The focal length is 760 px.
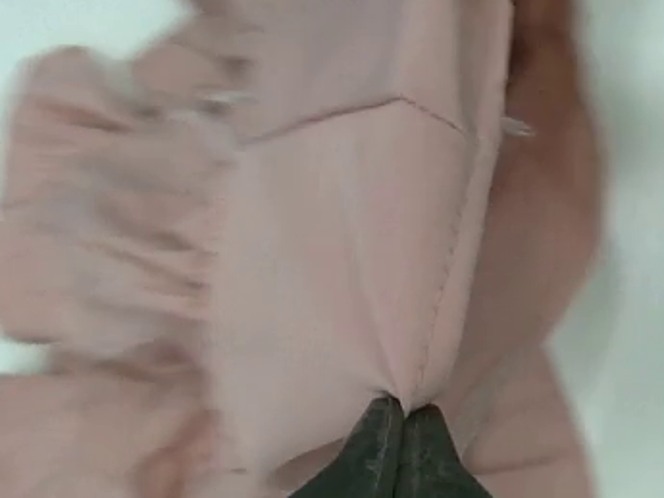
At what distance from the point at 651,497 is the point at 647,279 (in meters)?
0.10

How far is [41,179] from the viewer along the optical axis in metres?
0.44

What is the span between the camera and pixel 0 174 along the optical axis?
1.476ft

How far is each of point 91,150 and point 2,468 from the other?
17.5 centimetres

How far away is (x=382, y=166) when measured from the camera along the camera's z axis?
0.601ft

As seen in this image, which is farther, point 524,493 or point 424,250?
point 524,493

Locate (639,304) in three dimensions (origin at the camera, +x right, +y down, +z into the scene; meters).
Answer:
(0.141, 0.025, 0.330)

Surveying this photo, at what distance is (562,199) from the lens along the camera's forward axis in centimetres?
32.5

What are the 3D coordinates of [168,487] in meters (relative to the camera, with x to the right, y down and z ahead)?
(-0.080, 0.118, 0.375)

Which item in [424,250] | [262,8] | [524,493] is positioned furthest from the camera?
[262,8]

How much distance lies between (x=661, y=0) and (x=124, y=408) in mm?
329

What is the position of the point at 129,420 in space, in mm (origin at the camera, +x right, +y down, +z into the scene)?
(-101, 87, 388)

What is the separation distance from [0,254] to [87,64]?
0.12 metres

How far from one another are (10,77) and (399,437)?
1.424ft

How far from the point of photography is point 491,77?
7.52 inches

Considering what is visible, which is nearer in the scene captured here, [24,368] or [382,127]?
[382,127]

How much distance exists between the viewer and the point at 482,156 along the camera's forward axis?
0.611 feet

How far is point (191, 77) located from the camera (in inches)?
16.45

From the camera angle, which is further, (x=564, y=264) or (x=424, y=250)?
(x=564, y=264)

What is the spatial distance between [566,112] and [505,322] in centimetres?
10.2

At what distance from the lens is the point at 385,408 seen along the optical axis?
134 millimetres

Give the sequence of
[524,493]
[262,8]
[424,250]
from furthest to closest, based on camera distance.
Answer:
[262,8]
[524,493]
[424,250]

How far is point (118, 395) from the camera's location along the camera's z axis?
0.40 meters
